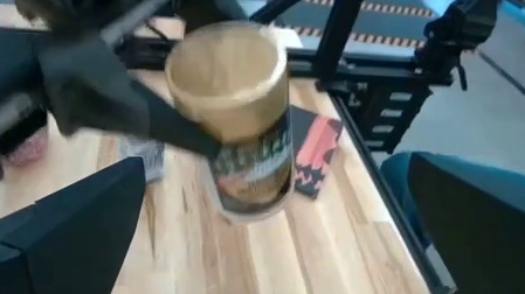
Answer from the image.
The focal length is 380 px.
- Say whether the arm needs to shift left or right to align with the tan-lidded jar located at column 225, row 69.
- Left
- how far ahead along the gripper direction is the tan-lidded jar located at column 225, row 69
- 0.089 m
